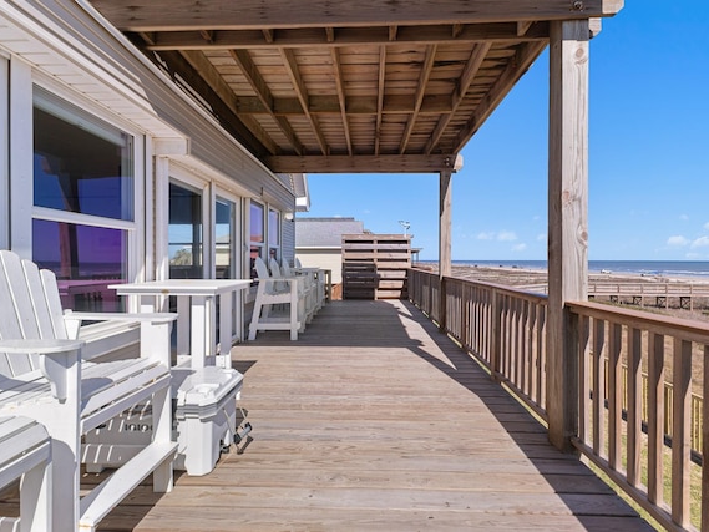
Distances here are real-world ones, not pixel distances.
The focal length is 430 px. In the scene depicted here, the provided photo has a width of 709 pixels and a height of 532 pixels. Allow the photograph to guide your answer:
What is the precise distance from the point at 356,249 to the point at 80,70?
29.5 ft

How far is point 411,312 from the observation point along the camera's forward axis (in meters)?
8.31

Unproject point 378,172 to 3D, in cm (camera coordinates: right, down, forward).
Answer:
(37, -149, 678)

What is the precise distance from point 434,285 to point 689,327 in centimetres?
554

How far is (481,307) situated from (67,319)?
3395 mm

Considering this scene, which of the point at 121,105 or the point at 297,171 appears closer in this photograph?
the point at 121,105

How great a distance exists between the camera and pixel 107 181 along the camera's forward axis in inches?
106

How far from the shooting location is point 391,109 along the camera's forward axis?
4.59 meters

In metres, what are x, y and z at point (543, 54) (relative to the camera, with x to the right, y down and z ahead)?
(1.47, -1.65, 3.33)

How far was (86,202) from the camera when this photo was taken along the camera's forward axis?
251 centimetres

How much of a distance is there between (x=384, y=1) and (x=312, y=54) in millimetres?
1186

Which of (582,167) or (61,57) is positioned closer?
(61,57)

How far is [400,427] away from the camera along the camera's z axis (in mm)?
2597

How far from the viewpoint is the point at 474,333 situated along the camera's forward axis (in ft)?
14.6

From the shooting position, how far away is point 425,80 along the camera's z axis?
380cm

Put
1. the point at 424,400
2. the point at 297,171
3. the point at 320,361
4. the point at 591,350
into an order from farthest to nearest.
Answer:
the point at 297,171
the point at 320,361
the point at 424,400
the point at 591,350

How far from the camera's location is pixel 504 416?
2.83 m

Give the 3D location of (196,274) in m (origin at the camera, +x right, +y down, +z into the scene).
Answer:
(-1.55, 0.09, 4.17)

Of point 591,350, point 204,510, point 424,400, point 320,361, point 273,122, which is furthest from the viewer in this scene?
point 273,122

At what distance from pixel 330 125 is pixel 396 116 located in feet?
2.94

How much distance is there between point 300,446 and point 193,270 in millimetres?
2376

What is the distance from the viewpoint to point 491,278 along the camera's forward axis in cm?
2977

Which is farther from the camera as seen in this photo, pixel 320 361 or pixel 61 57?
pixel 320 361
